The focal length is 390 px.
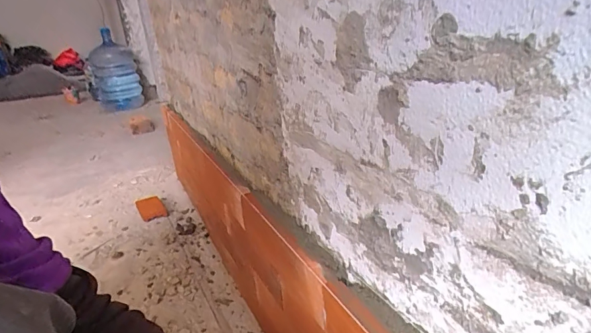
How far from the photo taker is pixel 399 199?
10.80 inches

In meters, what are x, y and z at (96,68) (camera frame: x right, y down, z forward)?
(-1.247, -0.613, 2.449)

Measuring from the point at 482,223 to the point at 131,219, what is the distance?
1.002 metres

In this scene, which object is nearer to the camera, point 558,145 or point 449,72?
point 558,145

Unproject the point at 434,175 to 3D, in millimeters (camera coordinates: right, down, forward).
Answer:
(84, 5, 237)

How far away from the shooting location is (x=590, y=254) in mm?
164

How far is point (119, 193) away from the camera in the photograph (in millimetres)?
1263

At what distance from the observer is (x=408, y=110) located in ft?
0.806

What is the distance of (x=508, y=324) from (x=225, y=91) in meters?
0.474

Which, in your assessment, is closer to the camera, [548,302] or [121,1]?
[548,302]

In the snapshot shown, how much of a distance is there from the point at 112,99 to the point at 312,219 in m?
2.534

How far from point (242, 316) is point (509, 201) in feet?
1.910

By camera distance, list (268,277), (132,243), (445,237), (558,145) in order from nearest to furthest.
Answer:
(558,145) → (445,237) → (268,277) → (132,243)

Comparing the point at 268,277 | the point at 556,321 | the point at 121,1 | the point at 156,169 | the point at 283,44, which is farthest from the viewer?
the point at 121,1

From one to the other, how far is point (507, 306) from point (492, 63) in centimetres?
12.9

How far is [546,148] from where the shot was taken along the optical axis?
171 mm

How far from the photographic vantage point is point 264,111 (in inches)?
18.22

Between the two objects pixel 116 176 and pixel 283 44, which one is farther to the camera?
pixel 116 176

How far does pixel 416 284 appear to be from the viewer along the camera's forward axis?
280 millimetres

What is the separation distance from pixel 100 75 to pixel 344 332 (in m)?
2.607

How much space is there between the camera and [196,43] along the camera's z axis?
2.227 feet

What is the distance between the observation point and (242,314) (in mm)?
688

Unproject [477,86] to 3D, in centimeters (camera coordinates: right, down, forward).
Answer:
(9.1, -4.0, 19.7)
